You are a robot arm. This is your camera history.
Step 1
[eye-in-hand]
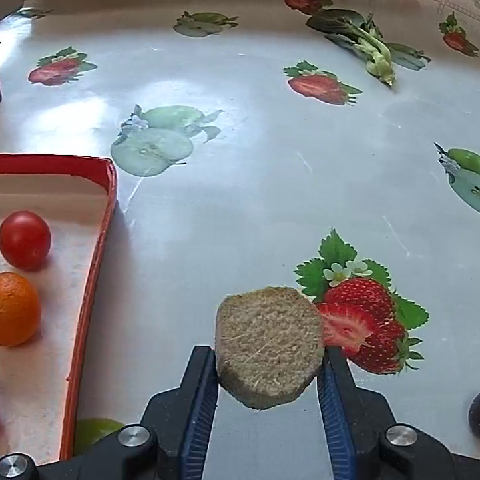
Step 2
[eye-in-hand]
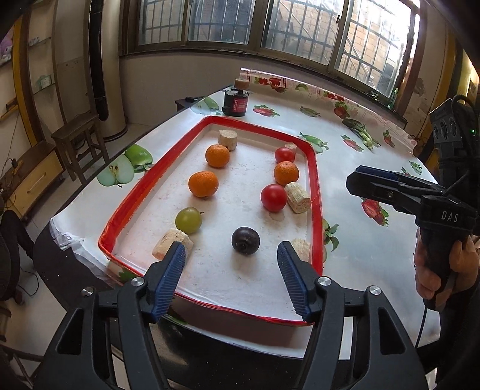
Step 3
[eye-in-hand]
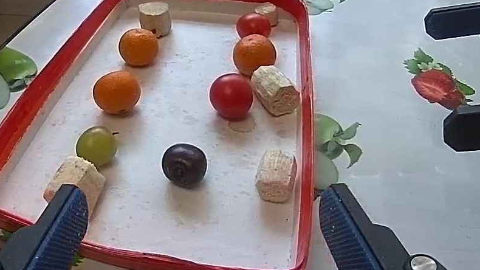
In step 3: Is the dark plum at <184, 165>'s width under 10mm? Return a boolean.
False
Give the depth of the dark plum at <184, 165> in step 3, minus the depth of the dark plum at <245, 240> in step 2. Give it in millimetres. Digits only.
53
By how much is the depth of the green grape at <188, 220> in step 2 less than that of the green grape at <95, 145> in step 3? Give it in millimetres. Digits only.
57
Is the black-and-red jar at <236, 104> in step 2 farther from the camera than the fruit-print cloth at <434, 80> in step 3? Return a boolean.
True
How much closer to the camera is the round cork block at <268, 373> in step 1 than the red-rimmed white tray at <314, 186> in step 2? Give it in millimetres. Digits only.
139
